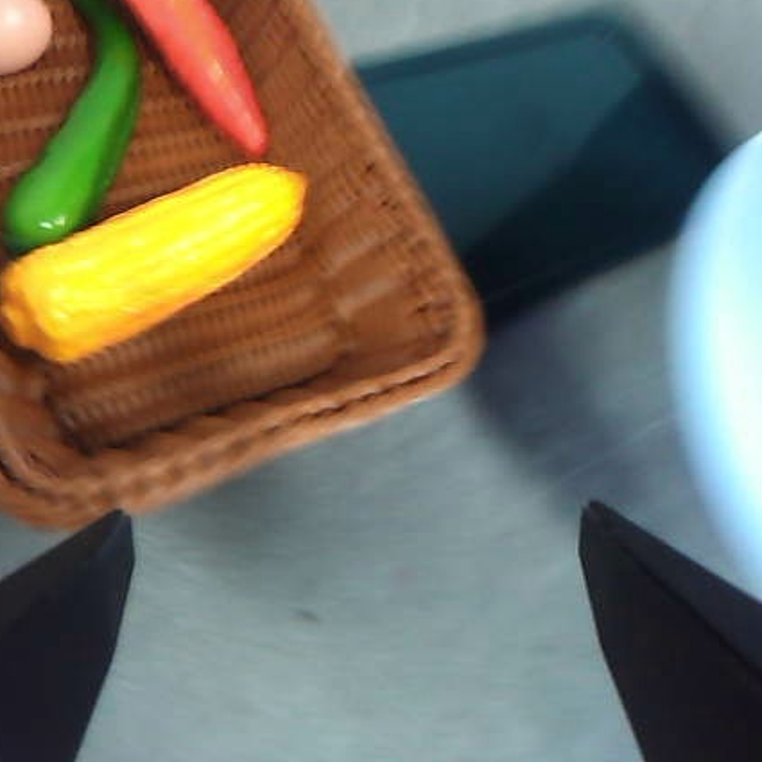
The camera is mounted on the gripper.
Prompt: To slide the corn toward the centre of the photo, which side of it should I push, right or left?
A: right
B: left
Response: B

Prompt: If the corn were pushed farther away from the gripper in the camera view, which side of the gripper would it end up on, right or left?
A: right
B: left
Response: B

